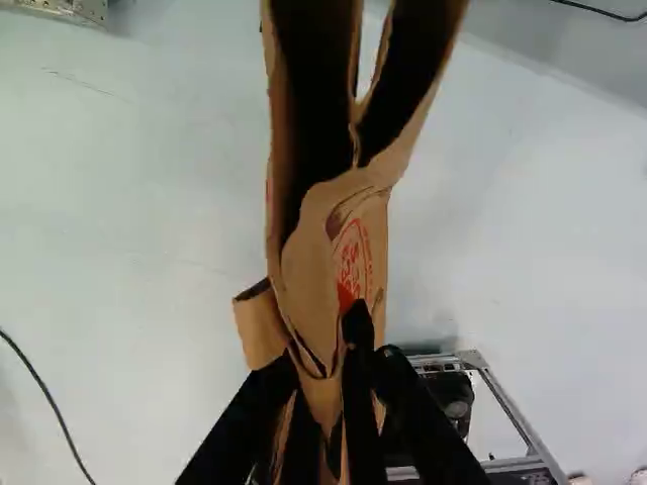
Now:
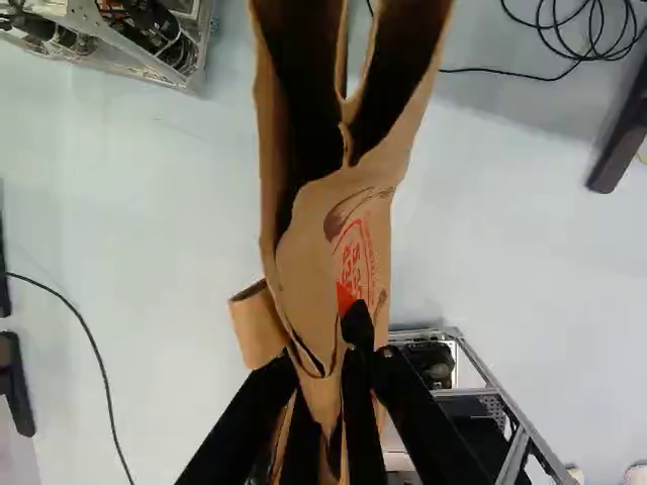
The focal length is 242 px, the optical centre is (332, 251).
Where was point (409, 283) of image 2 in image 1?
[420, 296]
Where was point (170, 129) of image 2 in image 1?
[75, 87]
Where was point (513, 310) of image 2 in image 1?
[543, 326]
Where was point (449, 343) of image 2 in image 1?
[468, 372]
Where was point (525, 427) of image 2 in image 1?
out of view
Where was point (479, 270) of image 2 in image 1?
[509, 279]
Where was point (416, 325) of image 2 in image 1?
[425, 346]
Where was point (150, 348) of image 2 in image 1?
[97, 374]
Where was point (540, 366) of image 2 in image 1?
[564, 383]
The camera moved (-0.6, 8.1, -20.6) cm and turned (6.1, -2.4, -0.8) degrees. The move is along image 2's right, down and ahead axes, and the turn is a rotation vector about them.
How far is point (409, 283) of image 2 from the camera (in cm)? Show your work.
In image 1: (420, 296)
Lens distortion: small
With the camera's turn undone = (420, 296) rotated by (-6.1, 2.4, 0.8) degrees = (433, 326)
Disparity in y = 326 - 283 = 43 px
Pixels from centre = 326 - 251 = 75 px
Depth = (focal length * move down - pixels from centre * move ahead) / disparity = (242 * 8.1 - 75 * (-20.6)) / 43 = (1960.2 - (-1545)) / 43 = 3505.2 / 43 = 81.5 cm
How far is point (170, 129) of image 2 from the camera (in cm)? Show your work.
In image 1: (75, 87)
Lens distortion: too large to triangulate
Depth ~ 73.5 cm
